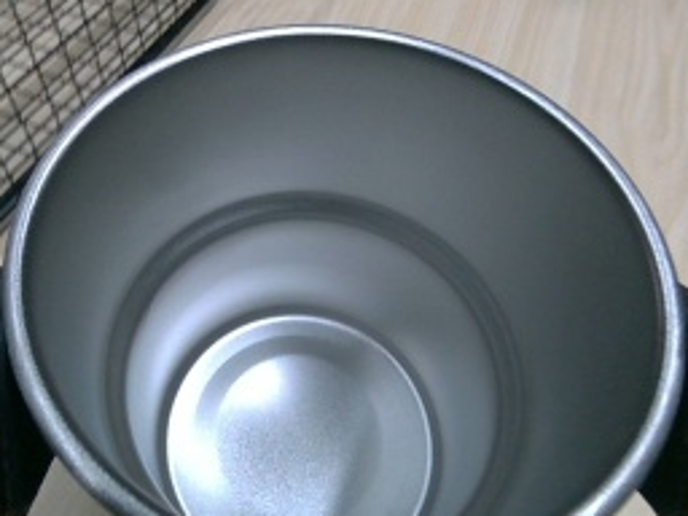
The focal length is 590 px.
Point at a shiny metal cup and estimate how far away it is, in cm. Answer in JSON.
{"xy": [345, 321], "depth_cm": 11.2}
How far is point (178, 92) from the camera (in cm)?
8.1
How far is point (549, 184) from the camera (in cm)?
7.7
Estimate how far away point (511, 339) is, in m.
0.087
